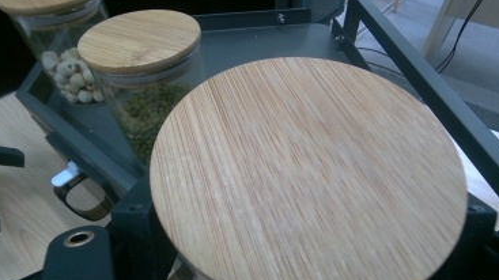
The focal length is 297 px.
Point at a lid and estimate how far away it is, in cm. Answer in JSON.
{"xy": [307, 176], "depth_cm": 6.8}
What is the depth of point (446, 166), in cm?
7.0
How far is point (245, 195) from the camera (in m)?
0.066
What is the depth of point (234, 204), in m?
0.064
